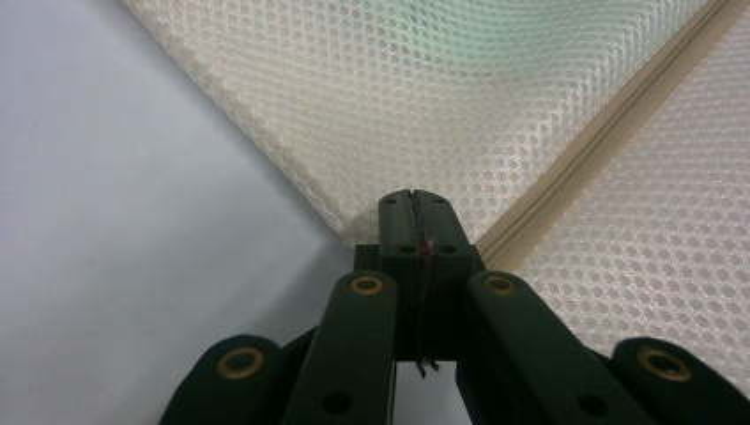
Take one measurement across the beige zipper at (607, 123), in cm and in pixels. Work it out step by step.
Real size ≈ 1.3 cm
Edges: (597, 115), (625, 140)
Size in the image = √((625 - 597)² + (140 - 115)²) = 38 px
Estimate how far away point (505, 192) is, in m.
0.105
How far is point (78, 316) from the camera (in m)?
0.097
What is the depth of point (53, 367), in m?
0.092
